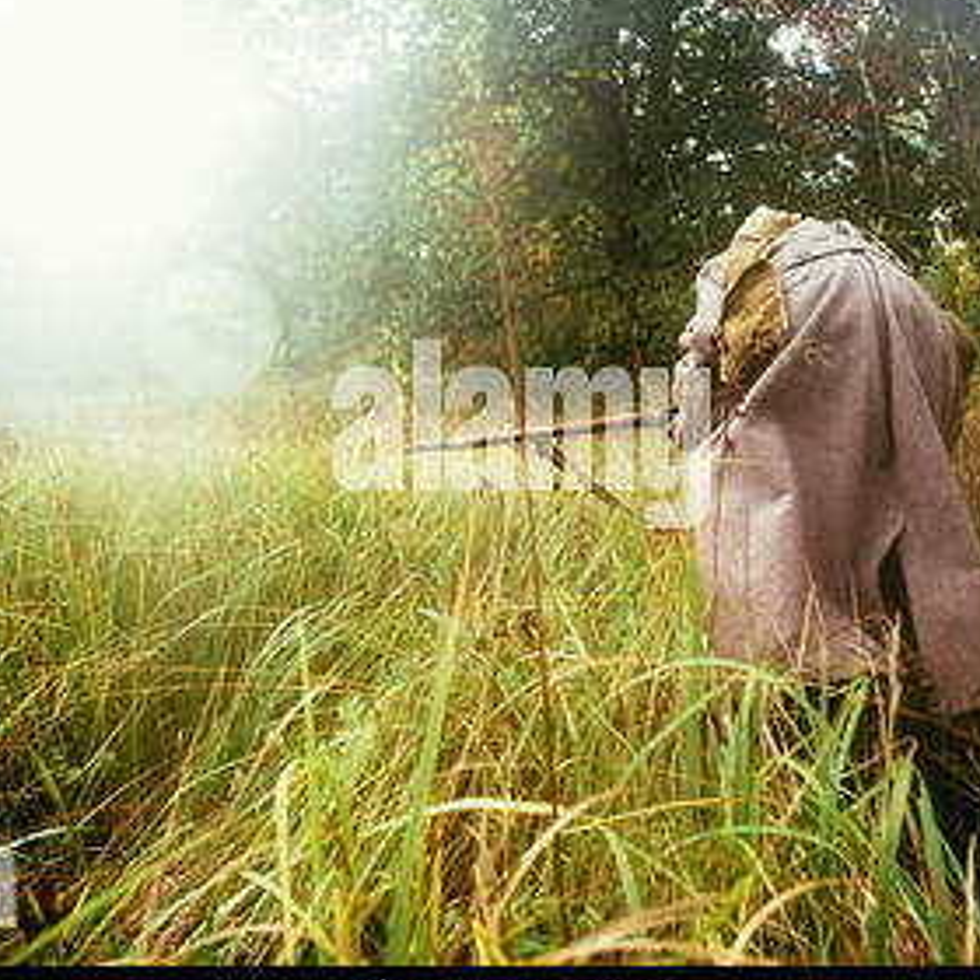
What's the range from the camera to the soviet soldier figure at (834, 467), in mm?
1793 millimetres
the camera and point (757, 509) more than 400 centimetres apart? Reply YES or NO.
NO
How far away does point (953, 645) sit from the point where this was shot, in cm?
172 centimetres
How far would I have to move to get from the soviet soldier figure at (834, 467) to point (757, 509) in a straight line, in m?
0.18 metres
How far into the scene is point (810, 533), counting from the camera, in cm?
178 centimetres
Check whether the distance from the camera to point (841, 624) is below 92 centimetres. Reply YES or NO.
NO
